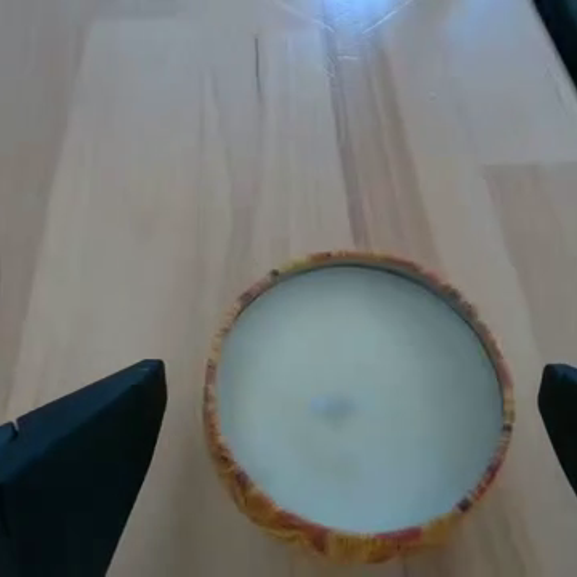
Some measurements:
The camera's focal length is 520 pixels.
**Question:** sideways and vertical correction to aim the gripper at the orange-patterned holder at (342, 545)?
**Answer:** Left by 0.3 cm, down by 1.6 cm

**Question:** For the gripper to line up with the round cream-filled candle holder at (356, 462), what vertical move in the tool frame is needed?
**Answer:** Down by 0.7 cm

